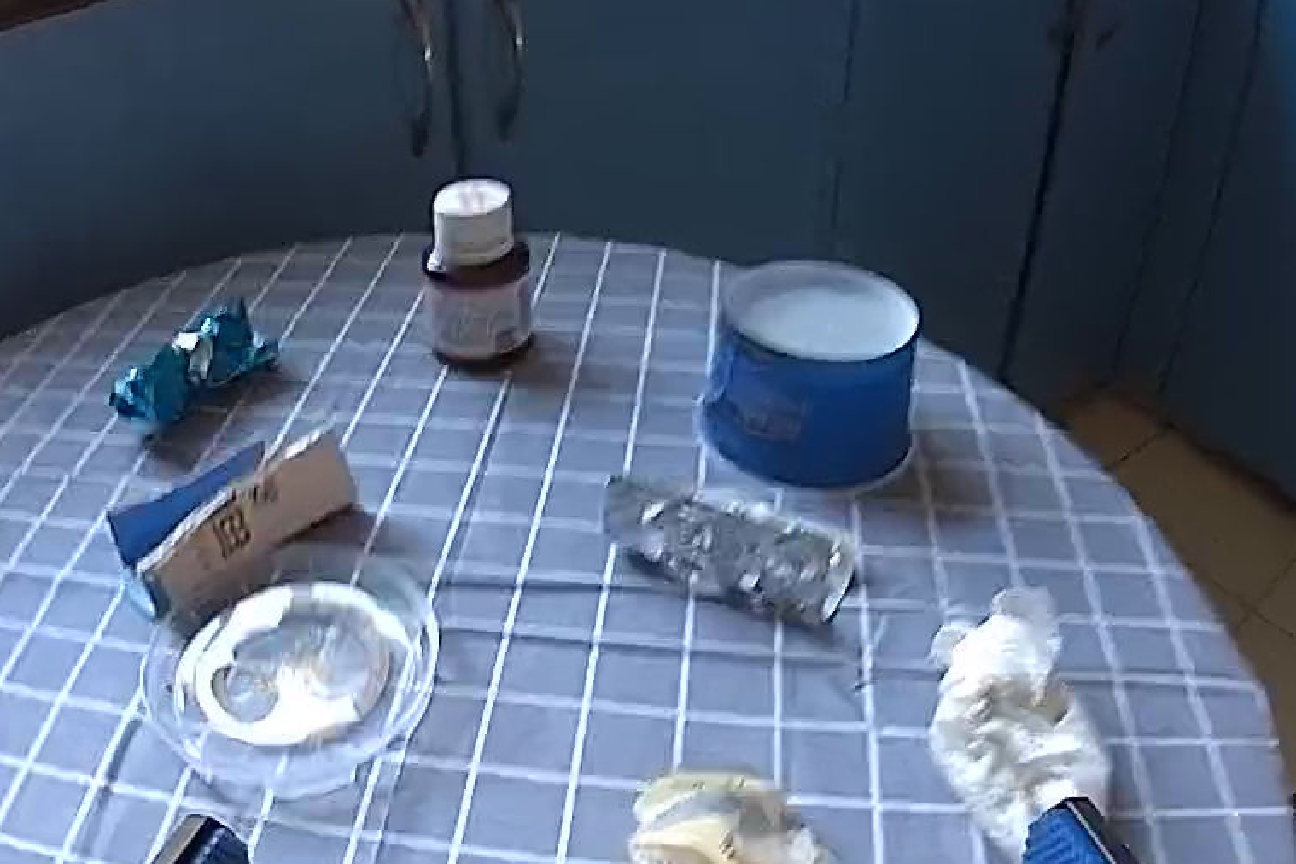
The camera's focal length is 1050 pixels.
In a horizontally mirrored copy of this shot, the foil pack sits on which side of the teal wrapper, right or left?
left
If the white crumpled tissue were exchanged with the brown bottle located at (477, 284), would the white crumpled tissue have to travel rightward in the camera's view?
no
If each half of the frame held a separate inventory, which half's inventory, left or right, would contain the teal wrapper?
left
Measuring x from the photo's centre, increasing to the left, is the white crumpled tissue's horizontal error positive or negative?
negative
If the image is turned a quarter turn counterclockwise, does the foil pack end up higher or lower than the brown bottle located at (477, 284)?
higher
